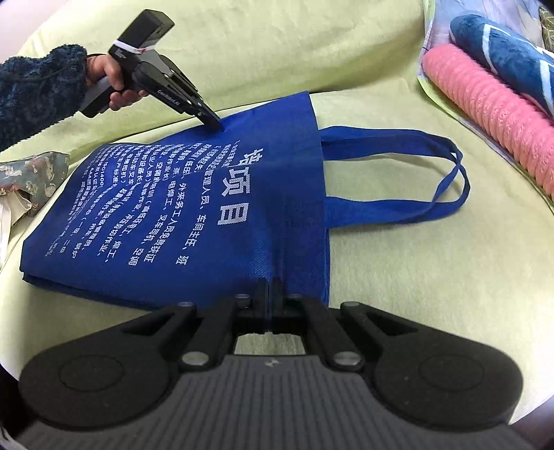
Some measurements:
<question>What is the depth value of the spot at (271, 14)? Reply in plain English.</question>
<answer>The distance from the camera to the spot at (271, 14) is 34.5 centimeters.</answer>
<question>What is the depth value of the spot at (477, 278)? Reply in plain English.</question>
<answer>The distance from the camera to the spot at (477, 278) is 13.3 centimeters.</answer>
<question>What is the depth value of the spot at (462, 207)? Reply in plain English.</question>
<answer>The distance from the camera to the spot at (462, 207) is 18.3 centimeters.</answer>
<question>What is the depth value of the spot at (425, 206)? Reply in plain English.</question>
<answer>The distance from the camera to the spot at (425, 206) is 17.7 centimeters.</answer>
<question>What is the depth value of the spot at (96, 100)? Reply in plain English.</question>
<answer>The distance from the camera to the spot at (96, 100) is 25.9 centimeters.</answer>
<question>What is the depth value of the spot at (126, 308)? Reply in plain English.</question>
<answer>The distance from the camera to the spot at (126, 308) is 16.2 centimeters.</answer>
